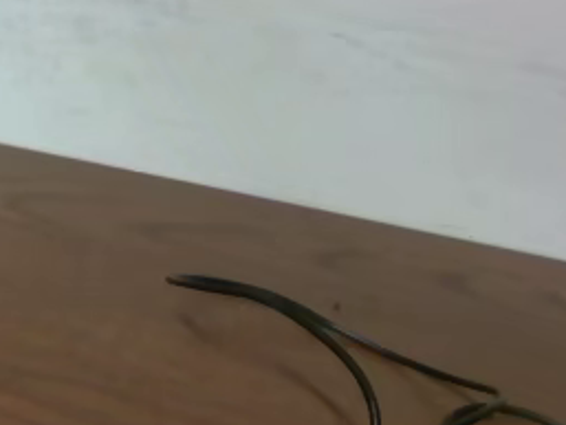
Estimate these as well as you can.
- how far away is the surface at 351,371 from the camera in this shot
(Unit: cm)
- 42.1 cm
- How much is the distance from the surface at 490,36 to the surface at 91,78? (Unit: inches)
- 11.9 in
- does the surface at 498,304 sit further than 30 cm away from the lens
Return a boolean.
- True
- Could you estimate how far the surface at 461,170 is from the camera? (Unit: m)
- 0.598 m
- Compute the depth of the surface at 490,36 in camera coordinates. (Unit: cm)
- 56.2 cm
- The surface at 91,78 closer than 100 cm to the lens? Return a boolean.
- True
